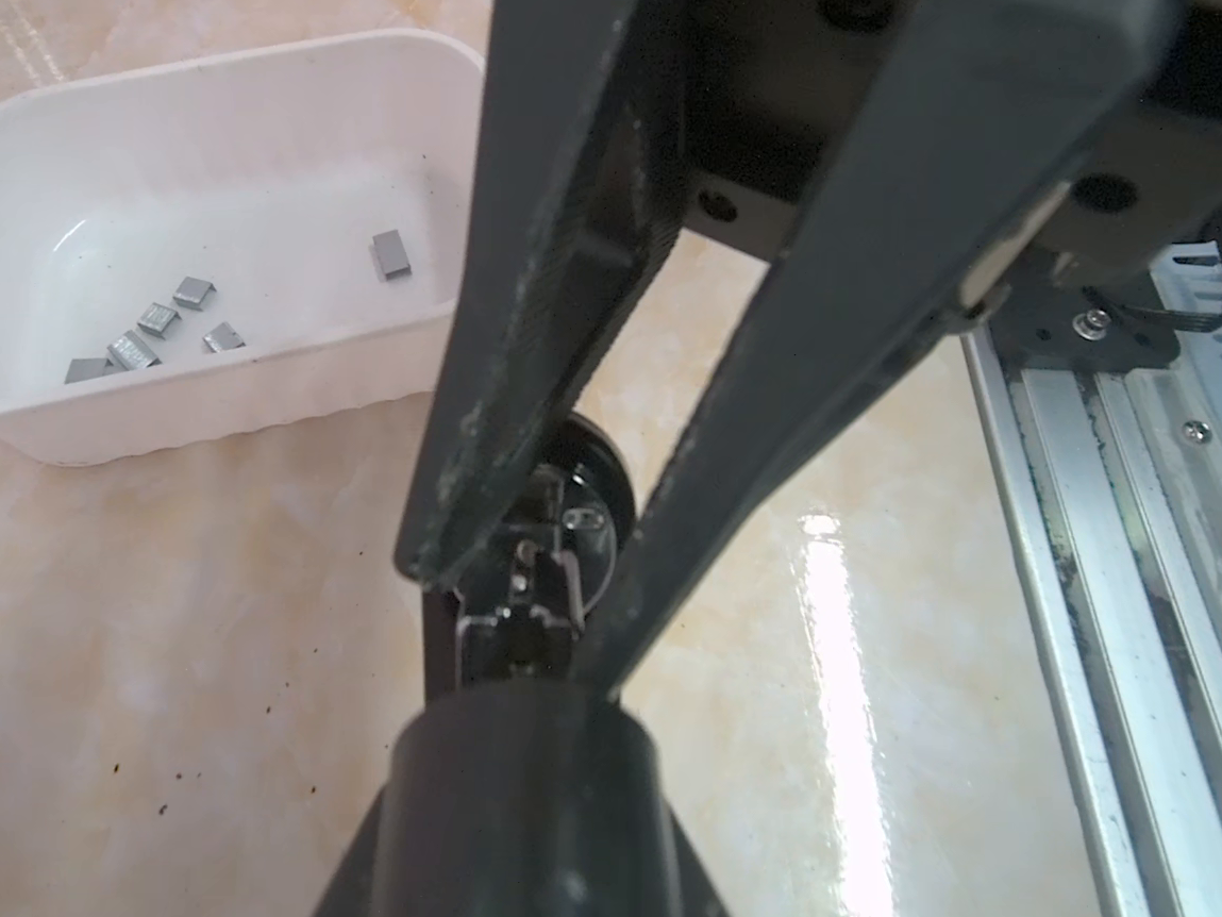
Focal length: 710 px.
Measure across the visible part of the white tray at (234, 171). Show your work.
True span ≈ 16.6 cm
Edge pixels: (154, 68), (222, 435)
Span in the image = sqrt((222 - 154)^2 + (435 - 68)^2) = 373 px
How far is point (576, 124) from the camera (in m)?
0.078
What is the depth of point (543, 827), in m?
0.060
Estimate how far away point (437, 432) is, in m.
0.085
